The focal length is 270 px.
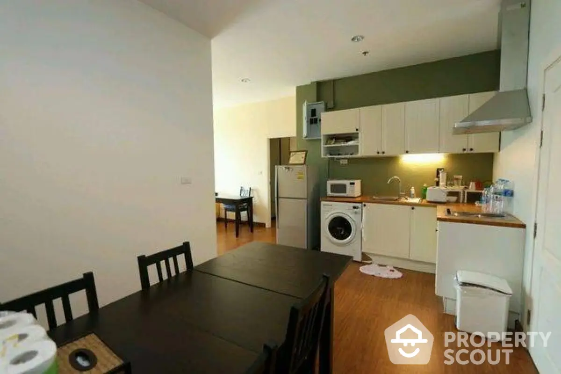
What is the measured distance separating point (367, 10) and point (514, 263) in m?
2.53

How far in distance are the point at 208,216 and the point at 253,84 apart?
103 inches

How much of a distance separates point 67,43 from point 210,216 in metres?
1.93

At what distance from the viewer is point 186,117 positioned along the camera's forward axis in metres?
2.78

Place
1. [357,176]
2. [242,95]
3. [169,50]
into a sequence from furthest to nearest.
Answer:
1. [242,95]
2. [357,176]
3. [169,50]

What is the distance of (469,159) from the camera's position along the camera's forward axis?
3.52 m

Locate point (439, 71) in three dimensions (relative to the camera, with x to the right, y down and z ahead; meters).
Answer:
(2.14, -1.56, 3.63)

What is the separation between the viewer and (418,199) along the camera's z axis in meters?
3.70

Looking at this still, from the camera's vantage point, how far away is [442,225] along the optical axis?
2445 millimetres

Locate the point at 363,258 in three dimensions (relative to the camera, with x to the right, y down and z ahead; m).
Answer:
(1.19, 1.02, 3.85)

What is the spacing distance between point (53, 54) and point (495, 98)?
11.3 ft

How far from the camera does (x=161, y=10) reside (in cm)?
246

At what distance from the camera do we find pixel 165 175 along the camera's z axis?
8.49 feet

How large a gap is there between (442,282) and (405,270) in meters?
1.11

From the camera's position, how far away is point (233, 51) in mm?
3326

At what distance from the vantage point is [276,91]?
5.02m

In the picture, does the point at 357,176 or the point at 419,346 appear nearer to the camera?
the point at 419,346

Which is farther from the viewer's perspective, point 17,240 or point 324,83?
point 324,83

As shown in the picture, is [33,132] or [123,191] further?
[123,191]

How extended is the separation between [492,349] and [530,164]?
1442 mm

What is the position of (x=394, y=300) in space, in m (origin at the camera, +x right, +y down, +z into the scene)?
(1.17, 1.16, 2.75)

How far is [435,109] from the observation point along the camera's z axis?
11.2 ft

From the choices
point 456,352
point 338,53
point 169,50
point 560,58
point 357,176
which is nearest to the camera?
point 560,58
